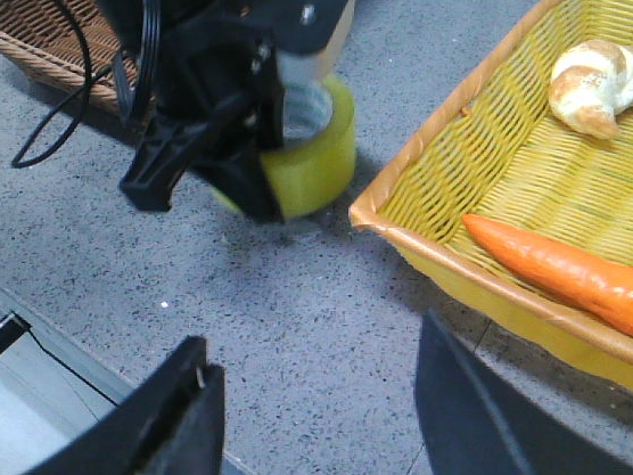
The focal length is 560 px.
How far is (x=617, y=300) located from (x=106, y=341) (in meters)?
0.292

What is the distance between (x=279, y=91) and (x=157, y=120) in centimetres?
6.7

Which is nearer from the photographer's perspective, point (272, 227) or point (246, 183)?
point (246, 183)

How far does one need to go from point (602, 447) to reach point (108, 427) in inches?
11.69

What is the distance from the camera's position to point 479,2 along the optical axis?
1.962ft

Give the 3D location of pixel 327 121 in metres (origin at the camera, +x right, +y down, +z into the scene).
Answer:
(0.007, -0.073, 0.352)

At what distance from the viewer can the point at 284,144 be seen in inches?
13.58

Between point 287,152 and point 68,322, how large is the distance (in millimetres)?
174

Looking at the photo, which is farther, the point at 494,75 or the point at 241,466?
the point at 494,75

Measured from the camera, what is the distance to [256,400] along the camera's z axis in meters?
0.320

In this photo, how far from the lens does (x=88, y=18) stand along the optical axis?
563 mm

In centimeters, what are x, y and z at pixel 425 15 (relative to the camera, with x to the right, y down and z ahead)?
(11.4, -23.2, 58.4)

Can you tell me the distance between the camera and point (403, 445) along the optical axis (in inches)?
11.93

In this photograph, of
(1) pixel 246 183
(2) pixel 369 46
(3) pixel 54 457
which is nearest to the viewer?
(3) pixel 54 457

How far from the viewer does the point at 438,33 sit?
56.1 cm

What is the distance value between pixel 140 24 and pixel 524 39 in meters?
0.312

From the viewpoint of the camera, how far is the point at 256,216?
34.7 centimetres

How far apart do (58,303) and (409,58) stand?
0.374 m

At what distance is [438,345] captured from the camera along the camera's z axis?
10.4 cm

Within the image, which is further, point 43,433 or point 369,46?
point 43,433

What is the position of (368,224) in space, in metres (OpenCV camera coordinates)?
(0.027, -0.007, 0.291)

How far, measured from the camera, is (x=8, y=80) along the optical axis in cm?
52.0

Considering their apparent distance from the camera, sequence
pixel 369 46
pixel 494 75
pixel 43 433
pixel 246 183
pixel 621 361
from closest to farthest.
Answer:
pixel 621 361 < pixel 246 183 < pixel 494 75 < pixel 369 46 < pixel 43 433
